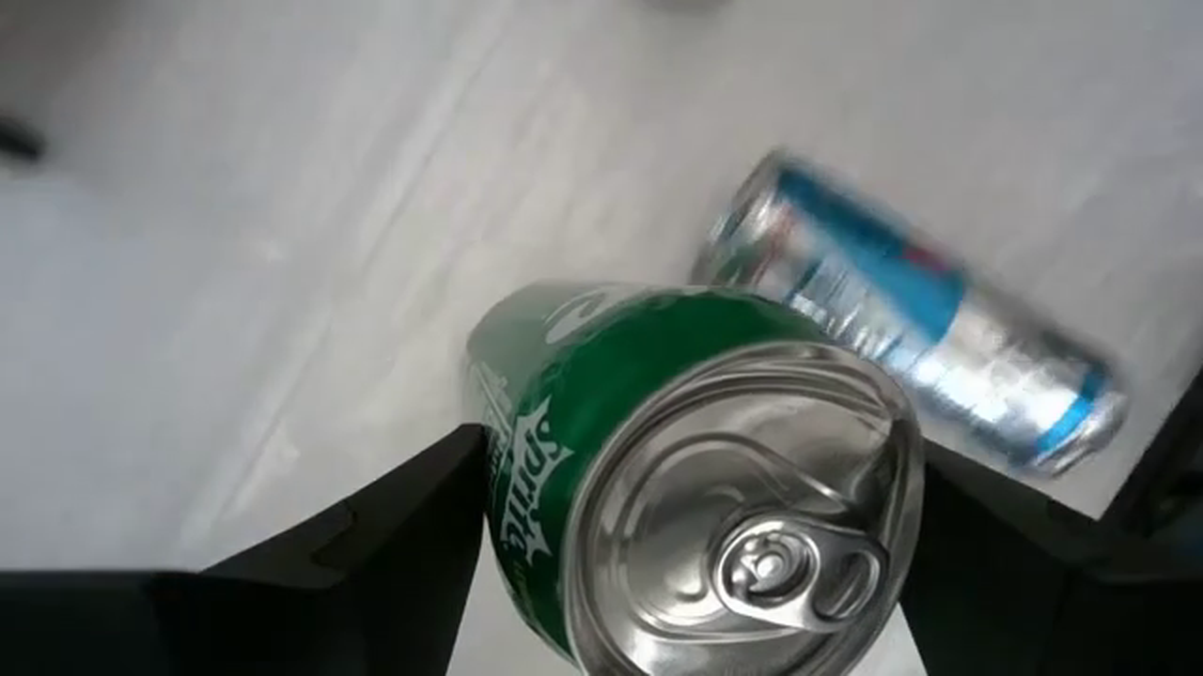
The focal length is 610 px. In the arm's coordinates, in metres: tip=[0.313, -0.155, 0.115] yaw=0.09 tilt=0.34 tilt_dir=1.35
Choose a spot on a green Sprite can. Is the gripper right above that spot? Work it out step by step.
Green Sprite can: pixel (696, 507)
Going straight down, the gripper lands at: (662, 449)
Offset right in the image: about -0.003 m
Offset up in the image: about -0.001 m
Image right, in the arm's axes = (cos(yaw), sin(yaw)) = (cos(0.09), sin(0.09)) = (0.996, 0.090)
Image up, in the arm's axes = (-sin(yaw), cos(yaw)) = (-0.090, 0.996)
Move = offset right * image right + offset up * image up = -0.003 * (0.996, 0.090) + (-0.001) * (-0.090, 0.996) = (-0.003, -0.001) m
Goal = tip + move = (0.313, -0.155) + (-0.003, -0.001) = (0.310, -0.156) m
Length of the move = sqrt((-0.003)^2 + (-0.001)^2) = 0.003 m
Lined up (within 0.02 m)? 0.003 < 0.02, so yes
